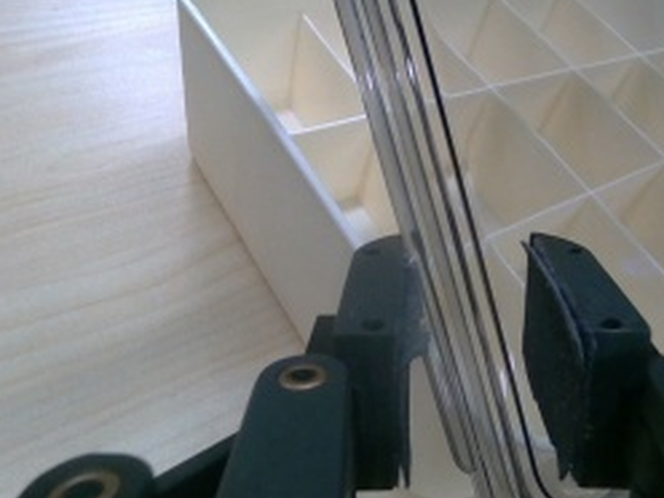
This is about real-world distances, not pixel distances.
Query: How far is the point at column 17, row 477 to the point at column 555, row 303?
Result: The real-world distance between the point at column 17, row 477 and the point at column 555, row 303 is approximately 15.8 centimetres.
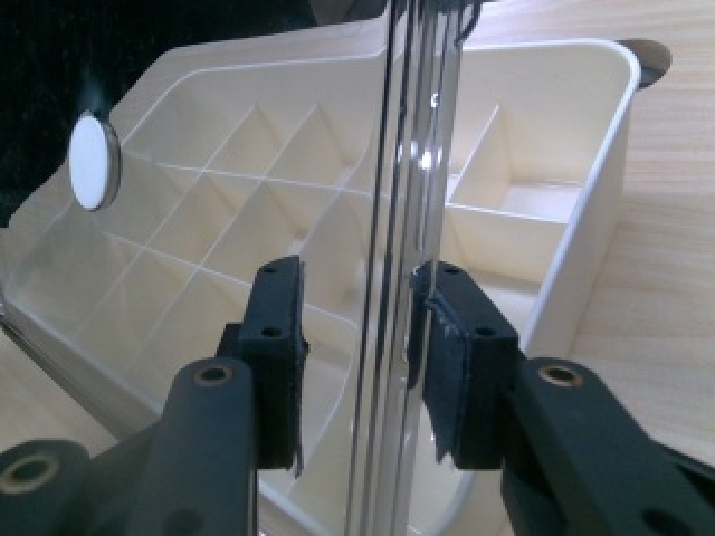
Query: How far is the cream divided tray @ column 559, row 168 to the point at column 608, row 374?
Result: The real-world distance between the cream divided tray @ column 559, row 168 and the point at column 608, row 374 is approximately 10.3 centimetres.
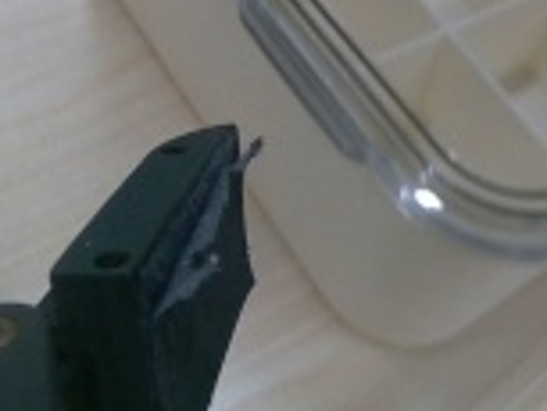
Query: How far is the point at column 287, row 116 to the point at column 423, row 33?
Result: The real-world distance between the point at column 287, row 116 and the point at column 423, row 33 is approximately 6.0 centimetres.
